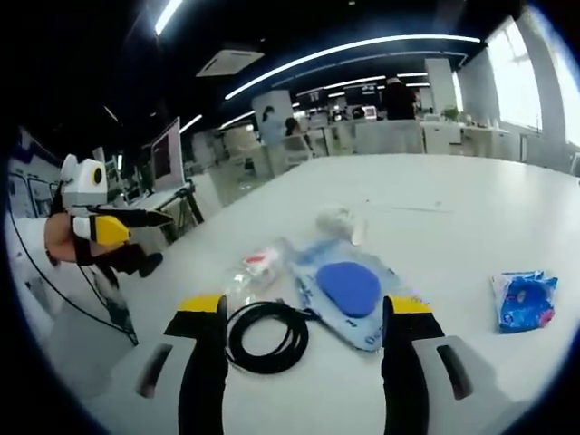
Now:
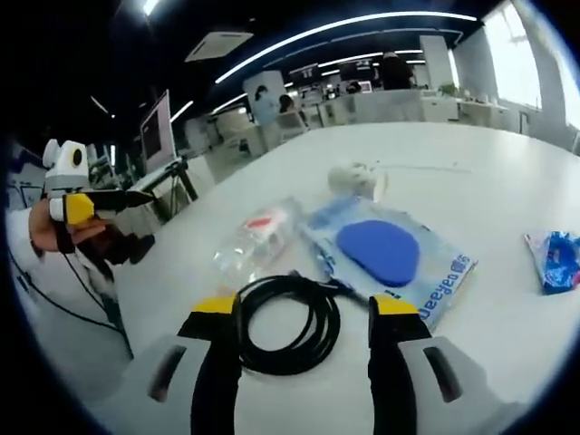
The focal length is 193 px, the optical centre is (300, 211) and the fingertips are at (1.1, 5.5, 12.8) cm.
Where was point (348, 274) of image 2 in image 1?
[321, 305]
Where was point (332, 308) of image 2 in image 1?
[305, 329]
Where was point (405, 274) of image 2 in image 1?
[365, 308]
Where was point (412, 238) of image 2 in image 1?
[377, 280]
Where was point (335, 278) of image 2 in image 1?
[309, 307]
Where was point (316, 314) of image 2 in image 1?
[292, 332]
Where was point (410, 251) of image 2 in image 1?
[373, 291]
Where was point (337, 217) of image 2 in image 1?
[320, 257]
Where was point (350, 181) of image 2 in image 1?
[333, 225]
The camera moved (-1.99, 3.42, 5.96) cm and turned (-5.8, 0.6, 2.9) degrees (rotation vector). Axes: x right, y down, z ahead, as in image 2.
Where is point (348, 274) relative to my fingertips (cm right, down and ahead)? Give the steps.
Same point in image 1: (321, 305)
Lens distortion: small
Corrected for the turn = (321, 305) rotated by (5.8, -0.6, -2.9) degrees = (322, 281)
Parallax in x = 322 − 348 = -26 px
Pixels from centre = 322 − 300 = 22 px
Depth = (focal length × move right − pixels from centre × move ahead) / parallax = (193 × (-1.99) − 22 × 5.96) / (-26) = (-384.07 − 131.12) / (-26) = -515.19 / (-26) = 19.8 cm
Right of the camera ≈ 5.3 cm
Down from the camera ≈ 6.8 cm
From the fingertips = (right, down, depth) − fingertips = (5.3, 6.8, 19.8) − (1.1, 5.5, 12.8) = (4.2, 1.3, 7.0) cm
Is that point where the fingertips would close? no
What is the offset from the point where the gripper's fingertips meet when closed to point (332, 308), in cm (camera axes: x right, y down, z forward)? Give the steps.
Same point in image 1: (305, 329)
Lens distortion: too large to triangulate
Depth by eye ≈ 15.5 cm
Right of the camera ≈ 2.9 cm
Down from the camera ≈ 8.7 cm
From the fingertips = (right, down, depth) − fingertips = (2.9, 8.7, 15.5) − (1.1, 5.5, 12.8) = (1.8, 3.2, 2.7) cm
Is that point where the fingertips would close? no
